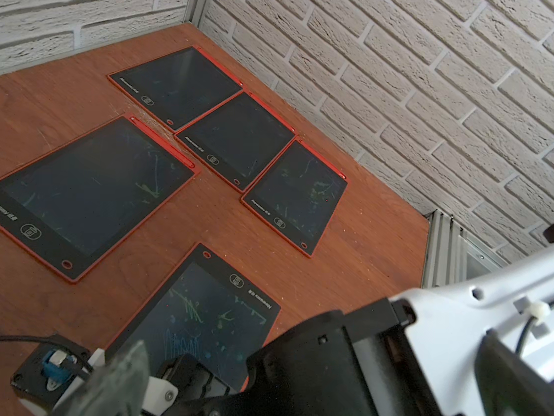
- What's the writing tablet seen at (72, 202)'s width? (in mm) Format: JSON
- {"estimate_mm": 144}
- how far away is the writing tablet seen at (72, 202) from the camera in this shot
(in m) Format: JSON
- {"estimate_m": 0.402}
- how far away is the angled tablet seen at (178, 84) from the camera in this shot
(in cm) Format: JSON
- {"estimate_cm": 61.2}
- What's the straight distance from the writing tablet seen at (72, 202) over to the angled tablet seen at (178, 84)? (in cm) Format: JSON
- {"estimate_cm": 27.8}
